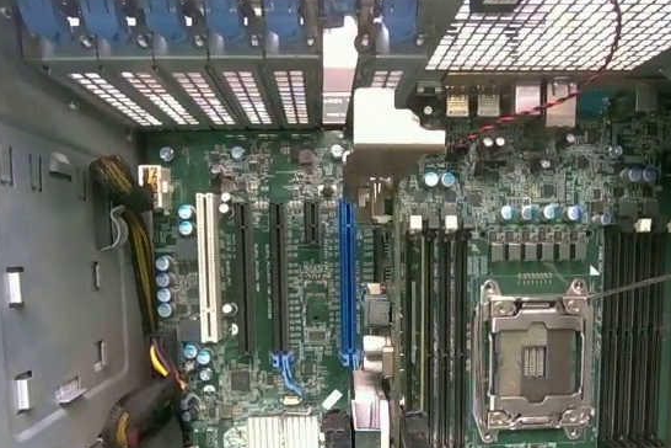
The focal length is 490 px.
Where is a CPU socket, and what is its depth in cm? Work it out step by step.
Location: (531, 340)
Endpoints: (532, 296), (532, 428)
Size in the image = 428 - 296 = 132 px
Real size ≈ 8.4 cm
Distance from the camera = focal length · real size / size in the image = 490 · 8.4 / 132 = 31.2 cm
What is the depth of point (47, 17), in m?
0.162
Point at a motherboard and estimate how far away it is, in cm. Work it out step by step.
Location: (525, 367)
Endpoints: (156, 280), (670, 305)
Size in the image = √((670 - 156)² + (305 - 280)²) = 515 px
Real size ≈ 31.8 cm
Distance from the camera = focal length · real size / size in the image = 490 · 31.8 / 515 = 30.3 cm
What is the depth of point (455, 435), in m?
0.300
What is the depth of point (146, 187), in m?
0.244
